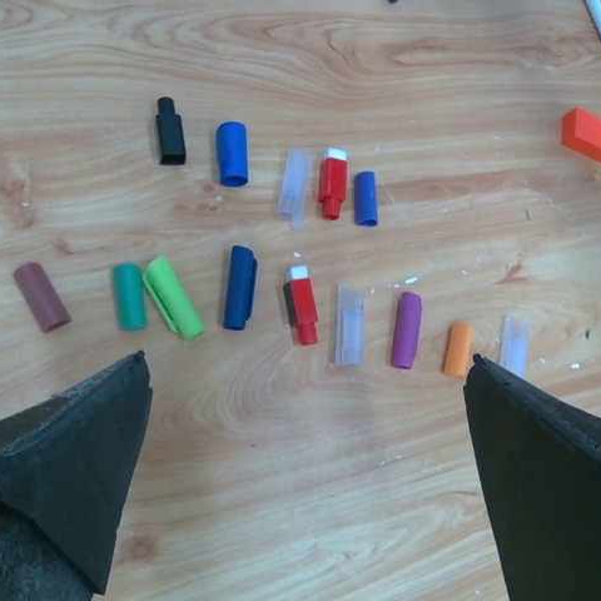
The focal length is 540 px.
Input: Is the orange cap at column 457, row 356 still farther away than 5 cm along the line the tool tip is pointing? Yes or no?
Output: Yes
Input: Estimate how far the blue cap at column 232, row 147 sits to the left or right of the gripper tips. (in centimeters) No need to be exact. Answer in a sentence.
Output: Laterally, the blue cap at column 232, row 147 lies away from the gripper tips by 4 cm left.
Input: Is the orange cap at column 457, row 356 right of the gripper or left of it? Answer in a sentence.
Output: In this image, the orange cap at column 457, row 356 sits on the gripper's right.
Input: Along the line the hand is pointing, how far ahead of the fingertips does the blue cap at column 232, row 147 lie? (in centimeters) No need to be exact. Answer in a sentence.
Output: Along where the gripper points, the separation between its tips and the blue cap at column 232, row 147 is 16 cm.
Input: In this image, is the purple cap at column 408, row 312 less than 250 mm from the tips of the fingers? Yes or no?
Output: Yes
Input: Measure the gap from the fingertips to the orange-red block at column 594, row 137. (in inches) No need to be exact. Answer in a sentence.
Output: The orange-red block at column 594, row 137 sits 13 in from the gripper's fingertips.
